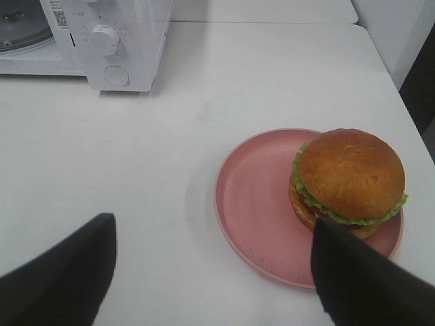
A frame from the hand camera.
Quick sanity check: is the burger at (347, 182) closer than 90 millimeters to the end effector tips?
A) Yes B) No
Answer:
B
